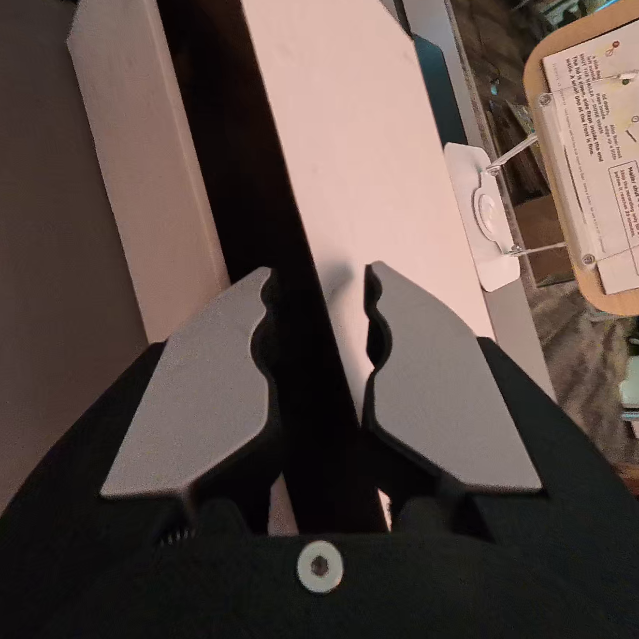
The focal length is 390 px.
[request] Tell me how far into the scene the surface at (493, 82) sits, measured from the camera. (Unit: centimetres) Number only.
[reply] 297.0
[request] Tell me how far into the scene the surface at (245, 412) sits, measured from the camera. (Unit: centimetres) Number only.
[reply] 7.8
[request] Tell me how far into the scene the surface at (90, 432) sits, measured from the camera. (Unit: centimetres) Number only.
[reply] 7.5
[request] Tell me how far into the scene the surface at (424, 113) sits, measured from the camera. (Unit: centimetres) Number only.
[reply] 27.2
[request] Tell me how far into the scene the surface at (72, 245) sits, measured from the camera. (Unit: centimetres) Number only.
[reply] 21.9
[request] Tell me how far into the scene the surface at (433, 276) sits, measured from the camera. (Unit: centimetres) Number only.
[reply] 22.1
